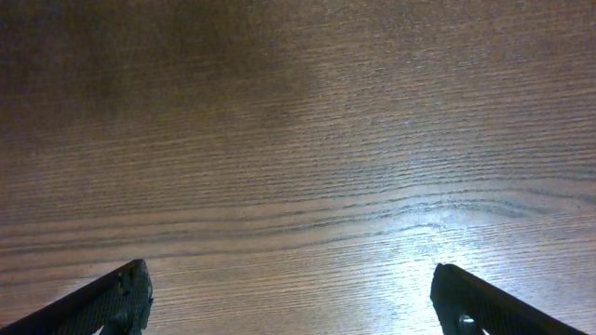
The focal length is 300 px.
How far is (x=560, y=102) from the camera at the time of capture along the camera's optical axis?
6.28 inches

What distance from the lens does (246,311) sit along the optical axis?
0.596 ft

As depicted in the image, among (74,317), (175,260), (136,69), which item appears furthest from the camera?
(175,260)

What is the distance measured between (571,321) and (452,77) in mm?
174

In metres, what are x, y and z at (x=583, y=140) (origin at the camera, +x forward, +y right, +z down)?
(0.164, 0.158, -0.014)

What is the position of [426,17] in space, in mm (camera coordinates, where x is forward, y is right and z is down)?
(149, 65, -74)

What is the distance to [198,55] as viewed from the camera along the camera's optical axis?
0.493 feet

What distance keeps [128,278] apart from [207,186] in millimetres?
85

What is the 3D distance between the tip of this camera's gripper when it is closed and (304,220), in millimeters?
76

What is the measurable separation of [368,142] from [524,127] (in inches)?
3.37

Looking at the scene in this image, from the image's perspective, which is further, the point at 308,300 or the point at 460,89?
the point at 308,300

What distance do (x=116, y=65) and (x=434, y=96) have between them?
163 mm

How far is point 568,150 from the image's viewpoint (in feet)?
0.542

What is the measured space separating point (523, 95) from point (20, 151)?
0.268 meters

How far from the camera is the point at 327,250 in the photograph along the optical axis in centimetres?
17.4

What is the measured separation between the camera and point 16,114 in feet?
0.506

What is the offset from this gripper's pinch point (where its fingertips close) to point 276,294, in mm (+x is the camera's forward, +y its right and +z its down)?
(85, -11, 42)

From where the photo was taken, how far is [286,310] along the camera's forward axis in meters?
0.182

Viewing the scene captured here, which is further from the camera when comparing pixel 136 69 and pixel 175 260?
pixel 175 260

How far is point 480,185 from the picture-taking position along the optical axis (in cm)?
16.8

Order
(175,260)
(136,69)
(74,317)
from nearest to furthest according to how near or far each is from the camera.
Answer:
(74,317)
(136,69)
(175,260)

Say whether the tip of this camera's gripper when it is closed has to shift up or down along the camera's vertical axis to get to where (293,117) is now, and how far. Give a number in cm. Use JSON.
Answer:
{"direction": "up", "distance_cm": 6.0}

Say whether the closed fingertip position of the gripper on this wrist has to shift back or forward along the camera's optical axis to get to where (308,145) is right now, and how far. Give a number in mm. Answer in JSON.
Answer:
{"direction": "forward", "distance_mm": 66}

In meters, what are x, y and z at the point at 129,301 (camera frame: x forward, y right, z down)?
(0.082, -0.045, 0.037)

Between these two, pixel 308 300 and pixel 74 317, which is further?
pixel 308 300

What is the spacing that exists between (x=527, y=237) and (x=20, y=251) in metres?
0.293

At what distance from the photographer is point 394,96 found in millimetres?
157
